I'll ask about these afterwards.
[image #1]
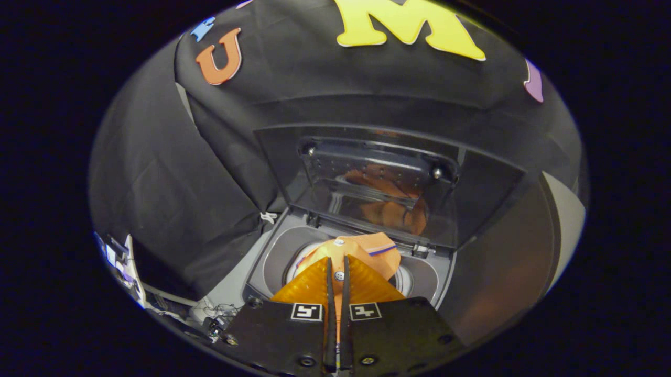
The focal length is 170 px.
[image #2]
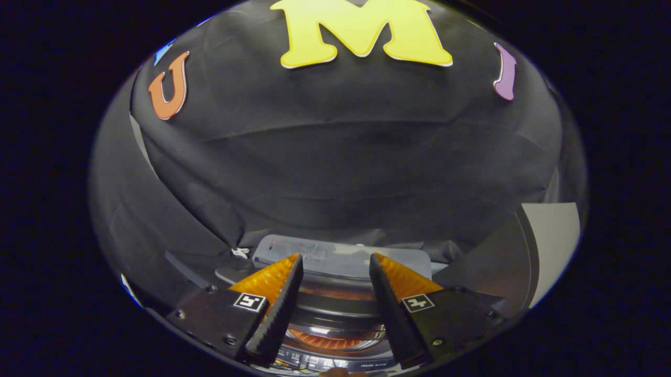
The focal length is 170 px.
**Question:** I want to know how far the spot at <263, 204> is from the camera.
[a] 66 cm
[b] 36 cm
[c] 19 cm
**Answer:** [a] 66 cm

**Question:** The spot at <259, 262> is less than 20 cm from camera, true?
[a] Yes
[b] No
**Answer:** [b] No

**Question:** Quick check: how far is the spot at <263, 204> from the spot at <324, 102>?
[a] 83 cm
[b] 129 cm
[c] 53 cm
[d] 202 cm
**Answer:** [c] 53 cm

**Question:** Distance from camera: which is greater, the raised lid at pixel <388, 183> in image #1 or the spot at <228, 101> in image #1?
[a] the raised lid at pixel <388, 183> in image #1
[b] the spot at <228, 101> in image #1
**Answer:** [b] the spot at <228, 101> in image #1

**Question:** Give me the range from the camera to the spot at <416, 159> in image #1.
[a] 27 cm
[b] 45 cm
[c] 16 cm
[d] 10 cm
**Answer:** [c] 16 cm

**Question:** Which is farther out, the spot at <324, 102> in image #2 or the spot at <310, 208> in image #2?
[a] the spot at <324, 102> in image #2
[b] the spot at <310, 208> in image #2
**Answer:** [b] the spot at <310, 208> in image #2

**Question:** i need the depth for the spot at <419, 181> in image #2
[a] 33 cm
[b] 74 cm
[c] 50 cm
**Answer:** [c] 50 cm

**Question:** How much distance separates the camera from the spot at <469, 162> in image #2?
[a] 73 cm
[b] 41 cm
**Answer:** [b] 41 cm

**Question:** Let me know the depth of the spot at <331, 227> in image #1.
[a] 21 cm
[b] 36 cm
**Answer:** [b] 36 cm

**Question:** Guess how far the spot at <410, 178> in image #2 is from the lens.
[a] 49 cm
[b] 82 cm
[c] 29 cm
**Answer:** [a] 49 cm

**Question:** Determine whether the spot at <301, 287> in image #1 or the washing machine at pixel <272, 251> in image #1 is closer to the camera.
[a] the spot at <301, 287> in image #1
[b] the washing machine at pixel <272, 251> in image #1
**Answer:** [a] the spot at <301, 287> in image #1

